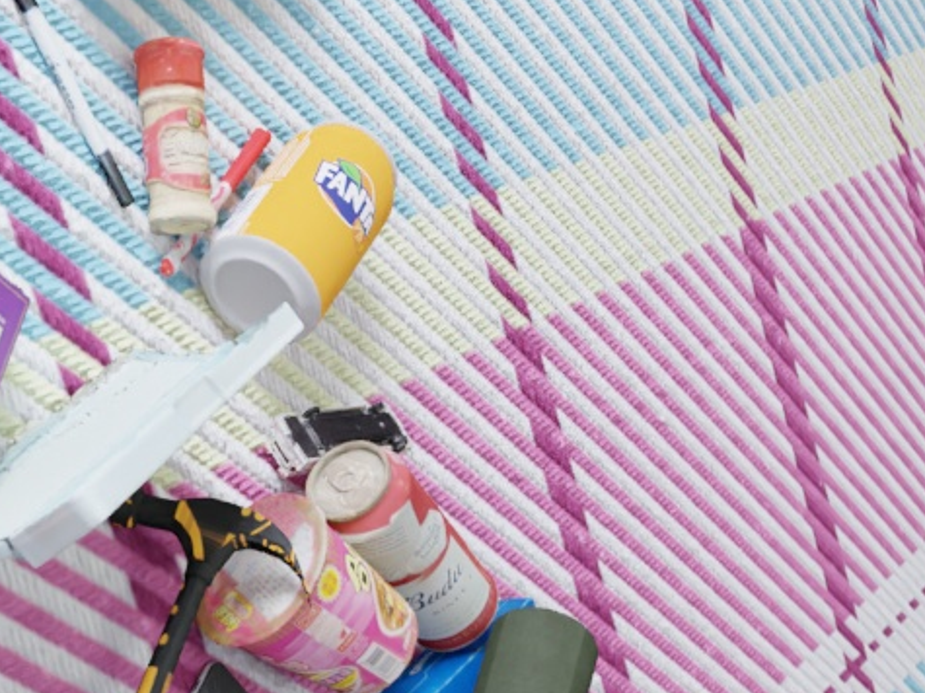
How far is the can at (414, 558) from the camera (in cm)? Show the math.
Edge pixels: (332, 449), (479, 639)
Actual size: about 15.1 cm
Size in pixels = sqrt((479 - 332)^2 + (639 - 449)^2) = 240 px
Focal length: about 1790 px
Depth = focal length * actual size / size in pixels = 1790 * 15.1 / 240 = 112.6 cm
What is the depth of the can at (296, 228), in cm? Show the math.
Edge pixels: (377, 140), (228, 328)
Actual size: about 14.6 cm
Size in pixels = sqrt((377 - 228)^2 + (328 - 140)^2) = 240 px
Depth = focal length * actual size / size in pixels = 1790 * 14.6 / 240 = 108.9 cm
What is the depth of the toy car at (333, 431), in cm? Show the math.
Edge pixels: (267, 451), (398, 421)
Actual size: about 8.5 cm
Size in pixels = sqrt((398 - 267)^2 + (451 - 421)^2) = 134 px
Depth = focal length * actual size / size in pixels = 1790 * 8.5 / 134 = 113.5 cm
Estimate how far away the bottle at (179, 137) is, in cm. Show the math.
Edge pixels: (167, 37), (182, 237)
Actual size: about 11.6 cm
Size in pixels = sqrt((182 - 167)^2 + (237 - 37)^2) = 201 px
Depth = focal length * actual size / size in pixels = 1790 * 11.6 / 201 = 103.3 cm
